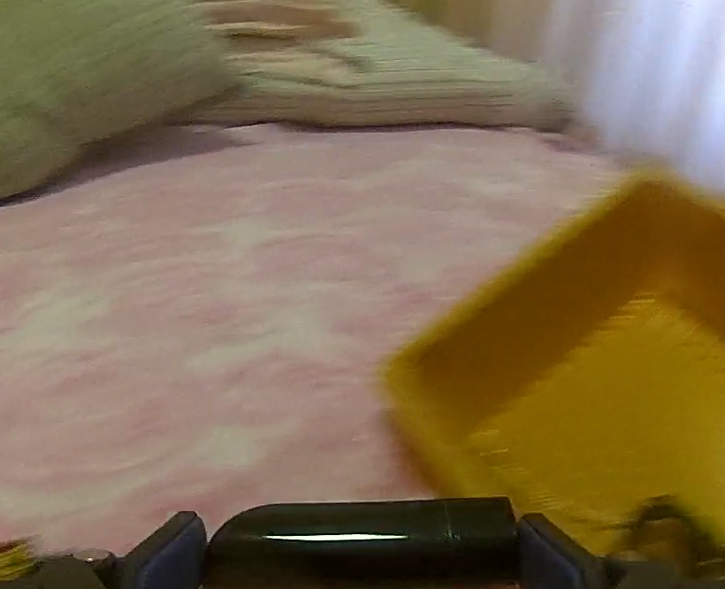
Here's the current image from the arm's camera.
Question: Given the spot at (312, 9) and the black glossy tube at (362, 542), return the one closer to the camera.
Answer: black glossy tube at (362, 542)

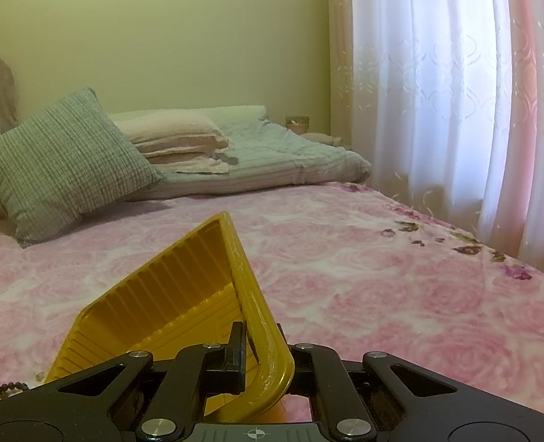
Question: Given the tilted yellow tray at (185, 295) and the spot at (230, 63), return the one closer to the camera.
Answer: tilted yellow tray at (185, 295)

